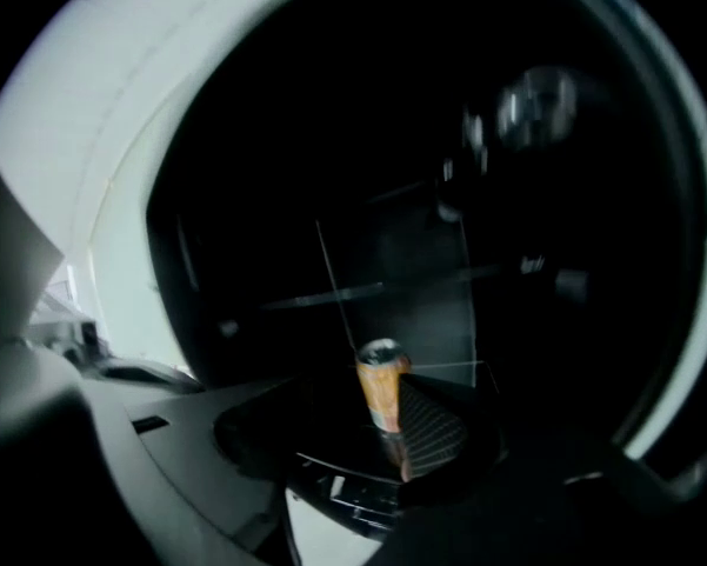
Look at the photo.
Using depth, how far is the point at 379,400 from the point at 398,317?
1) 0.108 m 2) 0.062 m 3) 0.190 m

3)

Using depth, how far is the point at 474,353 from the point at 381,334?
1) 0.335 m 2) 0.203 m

2)

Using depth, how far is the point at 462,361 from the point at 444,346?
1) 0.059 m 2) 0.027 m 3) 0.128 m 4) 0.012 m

1)

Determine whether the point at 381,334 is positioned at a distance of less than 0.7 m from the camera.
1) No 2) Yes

2)

